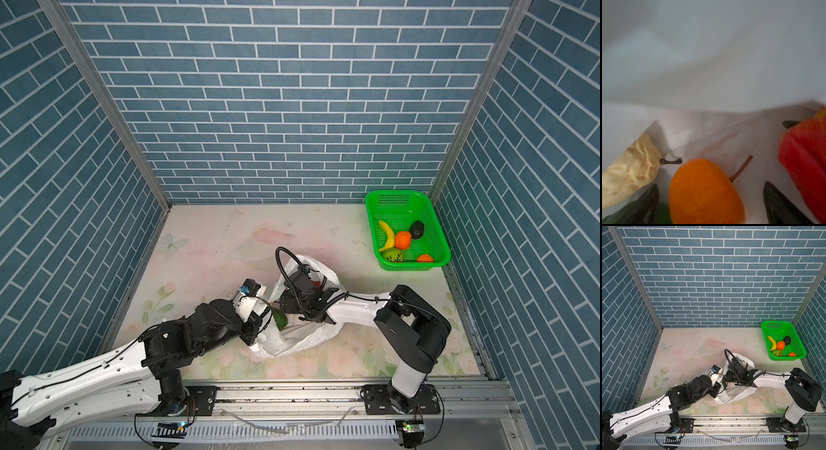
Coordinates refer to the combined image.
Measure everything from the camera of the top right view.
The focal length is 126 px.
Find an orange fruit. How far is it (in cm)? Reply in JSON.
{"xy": [705, 193], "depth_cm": 7.5}
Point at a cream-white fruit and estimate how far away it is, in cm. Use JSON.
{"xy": [628, 178], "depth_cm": 10.8}
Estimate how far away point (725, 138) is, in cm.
12.1
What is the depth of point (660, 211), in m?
0.123
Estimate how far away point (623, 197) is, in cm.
11.2
